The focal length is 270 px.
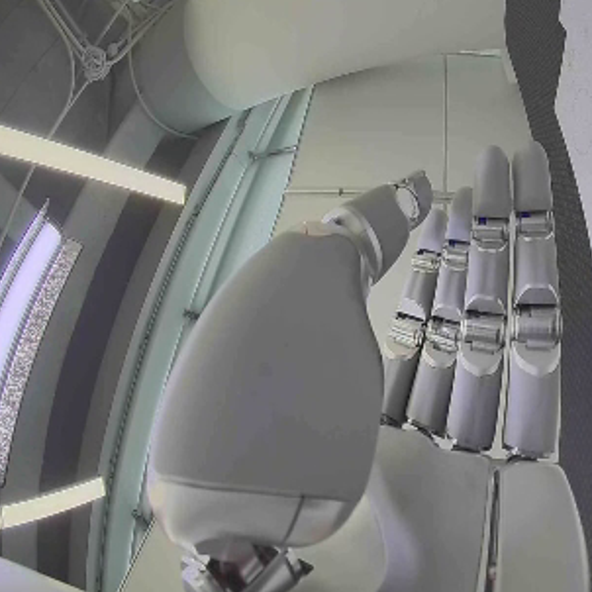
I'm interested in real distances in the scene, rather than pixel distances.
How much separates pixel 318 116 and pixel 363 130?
359mm

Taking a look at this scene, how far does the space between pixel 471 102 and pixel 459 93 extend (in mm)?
97

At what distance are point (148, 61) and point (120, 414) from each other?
5.695 feet

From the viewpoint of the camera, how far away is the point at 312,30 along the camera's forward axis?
3.229ft

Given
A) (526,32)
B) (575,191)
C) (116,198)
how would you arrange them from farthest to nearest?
(116,198)
(526,32)
(575,191)

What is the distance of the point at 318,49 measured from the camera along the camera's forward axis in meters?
1.056

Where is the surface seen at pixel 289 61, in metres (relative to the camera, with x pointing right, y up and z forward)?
(-0.073, 0.935, 1.149)

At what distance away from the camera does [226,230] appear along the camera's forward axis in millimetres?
1855

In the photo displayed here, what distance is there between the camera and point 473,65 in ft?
3.674

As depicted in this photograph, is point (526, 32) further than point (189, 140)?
No

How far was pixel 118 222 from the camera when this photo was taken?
1.615 meters

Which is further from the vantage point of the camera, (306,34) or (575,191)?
(306,34)

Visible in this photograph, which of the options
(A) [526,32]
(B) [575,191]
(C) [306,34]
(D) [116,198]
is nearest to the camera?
(B) [575,191]

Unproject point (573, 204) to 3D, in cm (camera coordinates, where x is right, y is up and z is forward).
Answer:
(33.5, 8.6, 20.1)

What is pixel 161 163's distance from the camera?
1.735m

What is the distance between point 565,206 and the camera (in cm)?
22.4

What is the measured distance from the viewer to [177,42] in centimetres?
121.6

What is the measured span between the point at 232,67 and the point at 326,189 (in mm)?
766

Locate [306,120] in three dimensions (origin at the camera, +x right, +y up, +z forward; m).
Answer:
(0.043, 0.900, 1.576)

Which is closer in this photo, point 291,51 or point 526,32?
point 526,32

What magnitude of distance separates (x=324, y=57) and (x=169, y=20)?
987 millimetres

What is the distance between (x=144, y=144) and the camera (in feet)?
5.220

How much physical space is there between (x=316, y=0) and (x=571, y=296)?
1.243 metres
